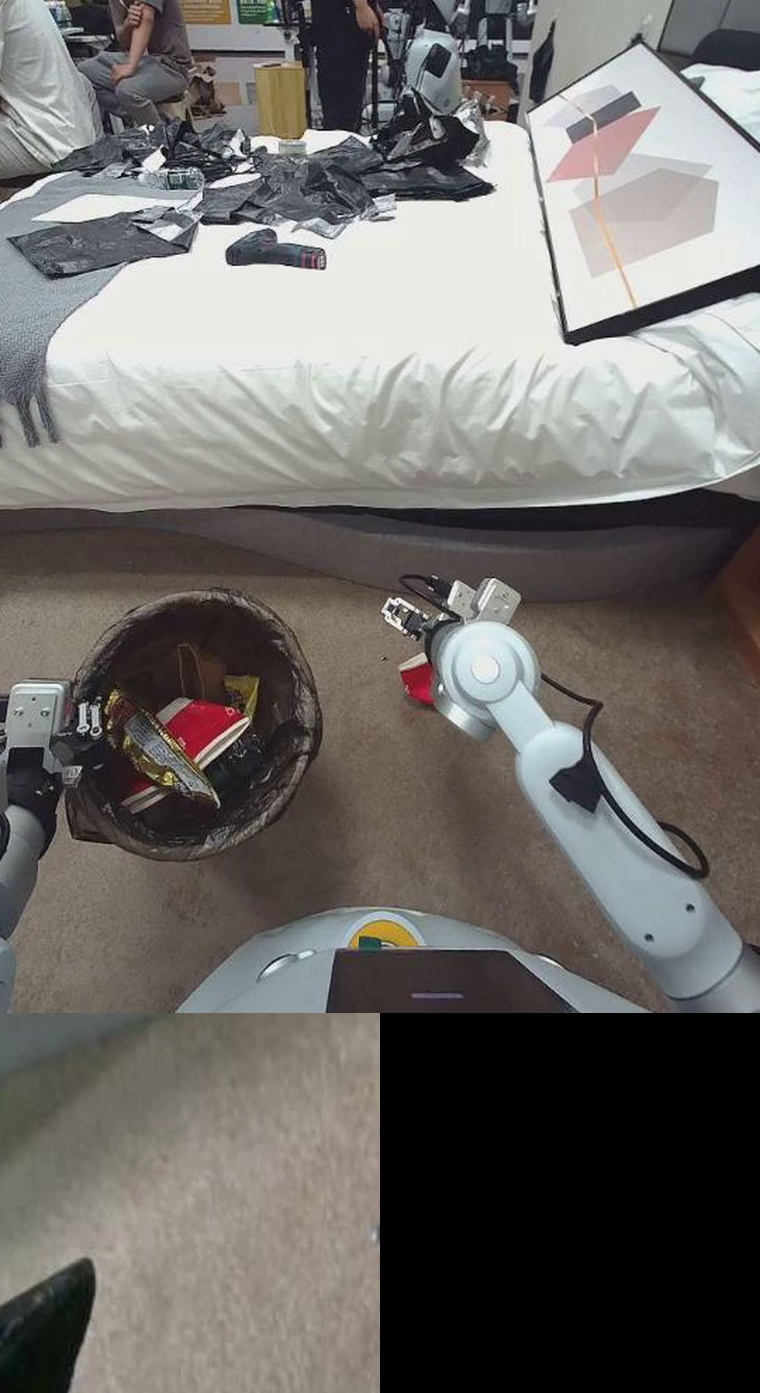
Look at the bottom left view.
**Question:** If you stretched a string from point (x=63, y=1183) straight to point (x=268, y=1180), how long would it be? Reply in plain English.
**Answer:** Around 17.8 cm, point to point.

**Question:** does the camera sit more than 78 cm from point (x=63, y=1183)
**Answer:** No.

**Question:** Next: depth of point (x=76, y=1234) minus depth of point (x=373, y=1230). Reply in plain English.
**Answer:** By about 13.3 cm.

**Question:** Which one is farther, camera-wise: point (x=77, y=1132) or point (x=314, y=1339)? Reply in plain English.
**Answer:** I'd go with point (x=77, y=1132).

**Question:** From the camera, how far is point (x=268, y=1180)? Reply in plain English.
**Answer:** Around 36.9 cm.

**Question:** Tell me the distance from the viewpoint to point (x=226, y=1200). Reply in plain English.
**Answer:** Around 38.6 cm.

